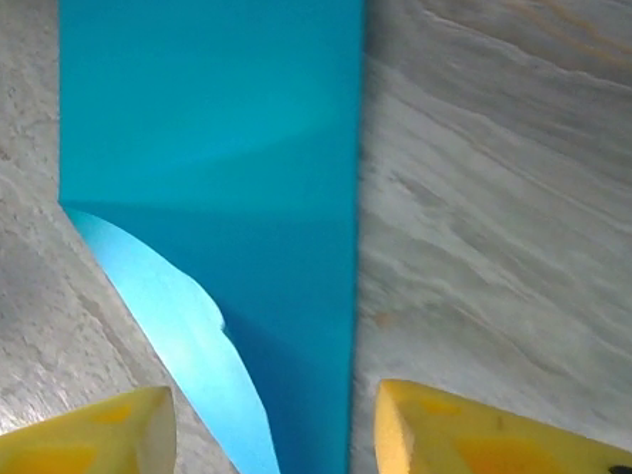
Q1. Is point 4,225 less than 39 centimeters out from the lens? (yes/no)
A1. yes

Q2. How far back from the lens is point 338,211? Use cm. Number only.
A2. 14.0

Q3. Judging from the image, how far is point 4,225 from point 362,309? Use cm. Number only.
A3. 13.9

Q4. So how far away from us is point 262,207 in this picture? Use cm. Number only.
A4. 14.6

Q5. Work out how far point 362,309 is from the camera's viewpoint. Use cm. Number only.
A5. 14.2

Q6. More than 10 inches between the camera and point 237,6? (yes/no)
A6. no

